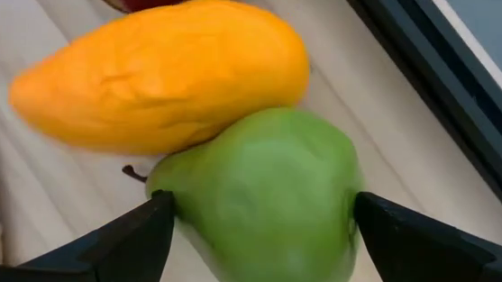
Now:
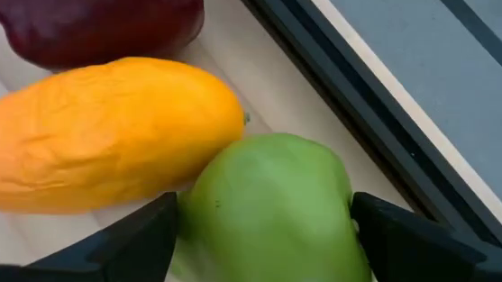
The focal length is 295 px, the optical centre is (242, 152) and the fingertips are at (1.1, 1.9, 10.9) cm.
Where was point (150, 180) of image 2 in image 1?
[221, 124]
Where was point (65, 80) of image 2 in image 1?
[142, 20]
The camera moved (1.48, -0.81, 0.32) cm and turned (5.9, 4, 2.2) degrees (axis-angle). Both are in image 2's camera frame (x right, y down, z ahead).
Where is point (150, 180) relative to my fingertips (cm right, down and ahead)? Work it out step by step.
Match in image 1: (221, 124)
Lens distortion: small
Without the rotation = (221, 124) rotated by (-5.9, -4, -2.2) degrees = (200, 156)
Parallax in x = 200 - 150 = 50 px
Pixels from centre = 200 - 242 = -42 px
Depth = (focal length × move right - pixels from centre × move ahead) / parallax = (295 × 1.48 - (-42) × 0.32) / 50 = (436.6 - (-13.44)) / 50 = 450.04 / 50 = 9.0 cm
Right of the camera = (x - centre x) × depth / focal length = (150 - 242) × 9.0 / 295 = -2.8 cm
Down from the camera = (y - centre y) × depth / focal length = (180 - 152) × 9.0 / 295 = 0.9 cm
Offset = (right, down, depth) - fingertips = (-2.8, 0.9, 9.0) - (1.1, 1.9, 10.9) = (-3.9, -1.0, -1.9) cm
Is that point where the fingertips would close? maybe
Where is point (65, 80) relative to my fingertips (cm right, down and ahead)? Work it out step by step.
Match in image 1: (142, 20)
Lens distortion: small
Without the rotation = (142, 20) rotated by (-5.9, -4, -2.2) degrees = (118, 56)
Parallax in x = 118 - 65 = 53 px
Pixels from centre = 118 - 242 = -124 px
Depth = (focal length × move right - pixels from centre × move ahead) / parallax = (295 × 1.48 - (-124) × 0.32) / 53 = (436.6 - (-39.68)) / 53 = 476.28 / 53 = 9.0 cm
Right of the camera = (x - centre x) × depth / focal length = (65 - 242) × 9.0 / 295 = -5.4 cm
Down from the camera = (y - centre y) × depth / focal length = (80 - 152) × 9.0 / 295 = -2.2 cm
Offset = (right, down, depth) - fingertips = (-5.4, -2.2, 9.0) - (1.1, 1.9, 10.9) = (-6.5, -4.1, -1.9) cm
Is that point where the fingertips would close? no
